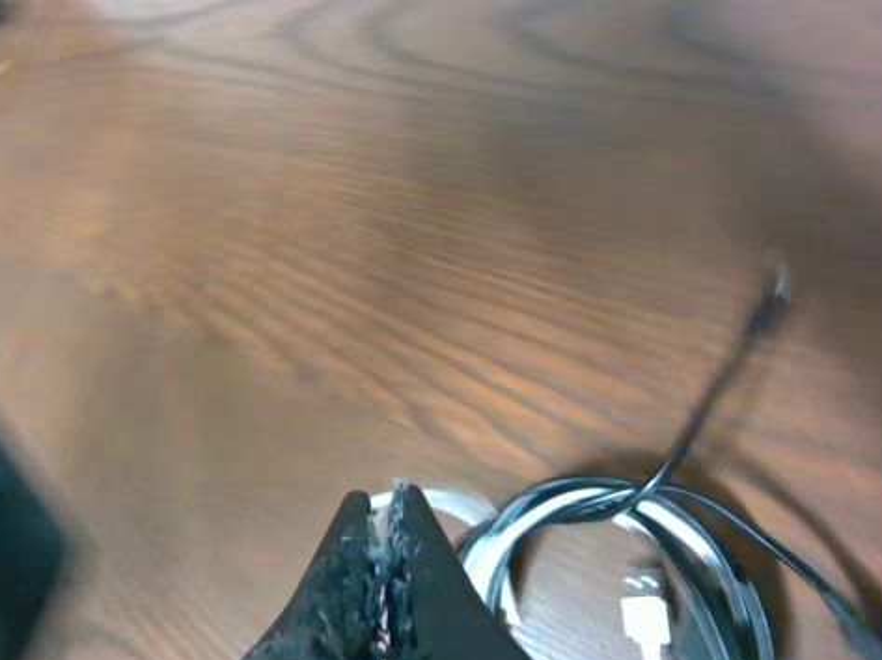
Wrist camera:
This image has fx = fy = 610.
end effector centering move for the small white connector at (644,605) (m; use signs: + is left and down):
-0.106, 0.119
